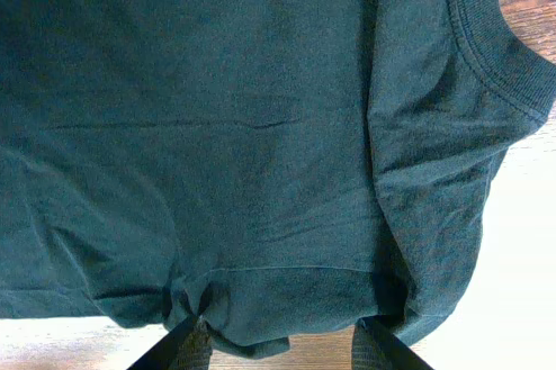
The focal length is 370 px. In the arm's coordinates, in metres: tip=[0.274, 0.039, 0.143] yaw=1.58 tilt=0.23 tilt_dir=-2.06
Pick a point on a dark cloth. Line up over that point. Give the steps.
Dark cloth: pixel (218, 161)
Where the gripper would land: (327, 186)
Gap right in the image ≈ -0.074 m
Gap up in the image ≈ 0.011 m
Image right, in the arm's axes = (cos(yaw), sin(yaw)) = (cos(1.58), sin(1.58)) = (-0.009, 1.000)
Image up, in the arm's axes = (-sin(yaw), cos(yaw)) = (-1.000, -0.009)
Move = gap right × image right + gap up × image up = -0.074 × (-0.009, 1.000) + 0.011 × (-1.000, -0.009) = (-0.010, -0.074) m
Goal = tip + move = (0.274, 0.039) + (-0.010, -0.074) = (0.264, -0.035) m
Distance to move = √((-0.010)² + (-0.074)²) = 0.075 m
Lined up before moving (within 0.02 m)? 0.075 ≥ 0.02, so no
